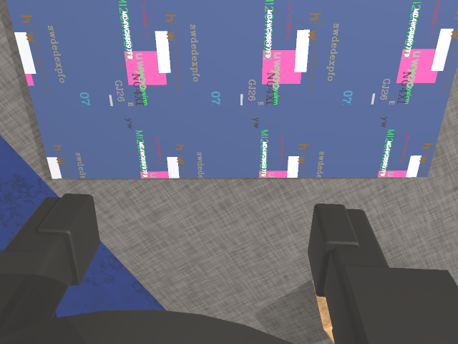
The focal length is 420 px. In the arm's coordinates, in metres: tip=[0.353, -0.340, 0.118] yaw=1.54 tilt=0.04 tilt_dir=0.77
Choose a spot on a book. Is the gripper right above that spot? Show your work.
Book: pixel (237, 86)
Where the gripper would land: (217, 83)
Gap right in the picture ≈ 0.012 m
Gap up in the picture ≈ -0.002 m
Picture right, in the arm's axes = (cos(yaw), sin(yaw)) = (cos(1.54), sin(1.54)) = (0.031, 1.000)
Picture up, in the arm's axes = (-sin(yaw), cos(yaw)) = (-1.000, 0.031)
Move = gap right × picture right + gap up × picture up = 0.012 × (0.031, 1.000) + (-0.002) × (-1.000, 0.031) = (0.002, 0.012) m
Target = tip + move = (0.353, -0.340) + (0.002, 0.012) = (0.355, -0.328) m
Length of the move = √(0.002² + 0.012²) = 0.012 m
Lined up (within 0.02 m)? 0.012 < 0.02, so yes
